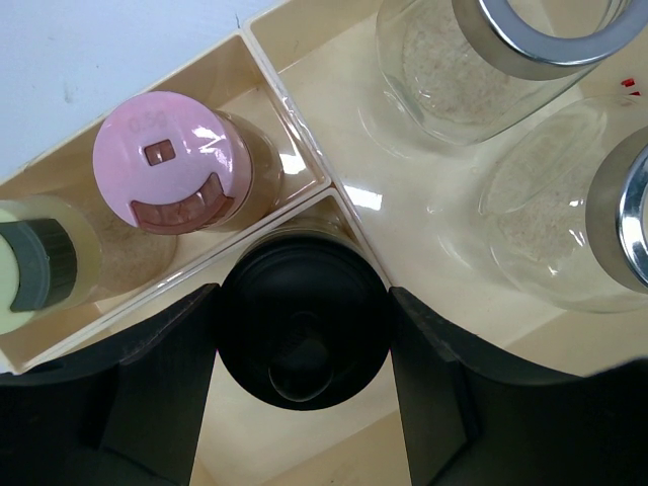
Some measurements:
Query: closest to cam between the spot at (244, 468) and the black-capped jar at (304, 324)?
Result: Checking the spot at (244, 468) against the black-capped jar at (304, 324), the one with less depth is the black-capped jar at (304, 324).
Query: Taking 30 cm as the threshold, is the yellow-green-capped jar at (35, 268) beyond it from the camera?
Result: nope
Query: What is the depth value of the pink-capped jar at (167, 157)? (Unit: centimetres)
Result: The camera is separated from the pink-capped jar at (167, 157) by 13 cm.
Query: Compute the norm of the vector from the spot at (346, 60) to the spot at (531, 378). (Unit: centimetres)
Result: In the real scene, the spot at (346, 60) and the spot at (531, 378) are separated by 21 cm, point to point.
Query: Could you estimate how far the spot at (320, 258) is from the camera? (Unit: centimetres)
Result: The spot at (320, 258) appears at a camera distance of 13 cm.
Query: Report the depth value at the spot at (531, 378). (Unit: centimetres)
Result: The range from the camera to the spot at (531, 378) is 6 cm.
